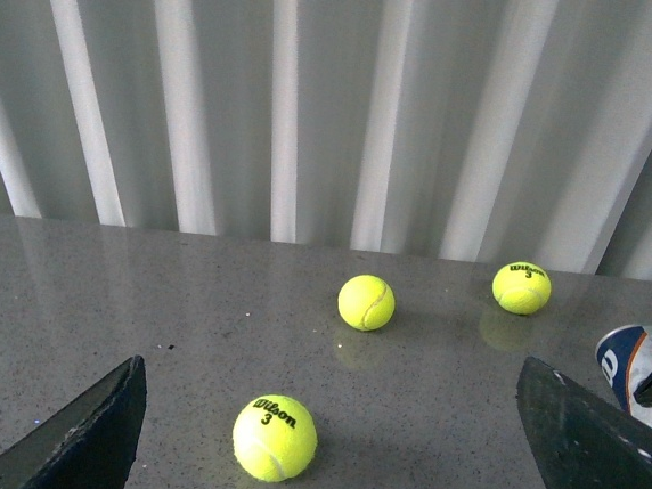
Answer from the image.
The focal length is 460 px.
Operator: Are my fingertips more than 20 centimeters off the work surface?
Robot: Yes.
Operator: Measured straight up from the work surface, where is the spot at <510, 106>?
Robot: About 23.8 centimeters.
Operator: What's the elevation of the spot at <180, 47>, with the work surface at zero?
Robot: About 28.3 centimeters.
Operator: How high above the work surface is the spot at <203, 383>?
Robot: About 0.0 centimeters.
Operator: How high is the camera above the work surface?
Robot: About 33.5 centimeters.
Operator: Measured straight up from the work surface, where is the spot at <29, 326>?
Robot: About 0.0 centimeters.
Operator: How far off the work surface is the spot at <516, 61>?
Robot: About 29.1 centimeters.
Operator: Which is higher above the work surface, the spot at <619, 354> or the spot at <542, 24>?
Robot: The spot at <542, 24>.
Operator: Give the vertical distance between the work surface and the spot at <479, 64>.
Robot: About 28.4 centimeters.
